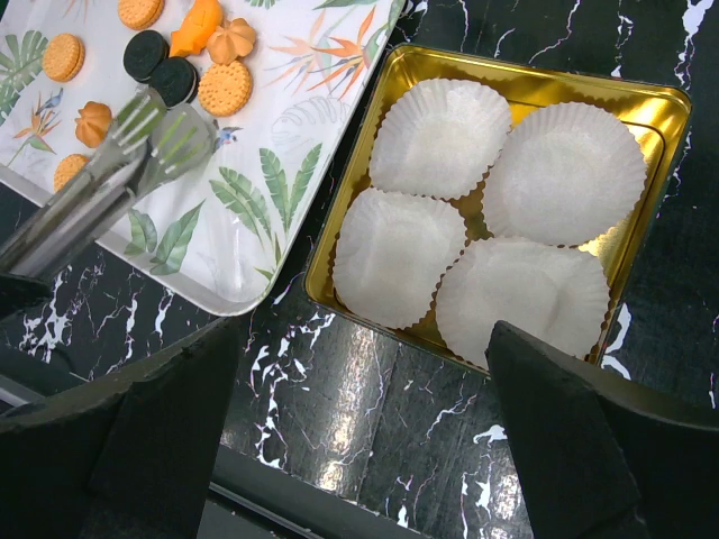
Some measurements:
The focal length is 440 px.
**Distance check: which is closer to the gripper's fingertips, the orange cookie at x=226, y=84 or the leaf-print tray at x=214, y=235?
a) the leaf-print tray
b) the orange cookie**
a)

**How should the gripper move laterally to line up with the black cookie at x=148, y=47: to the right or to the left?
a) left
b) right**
a)

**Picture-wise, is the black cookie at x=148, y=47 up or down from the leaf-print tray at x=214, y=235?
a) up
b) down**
a)

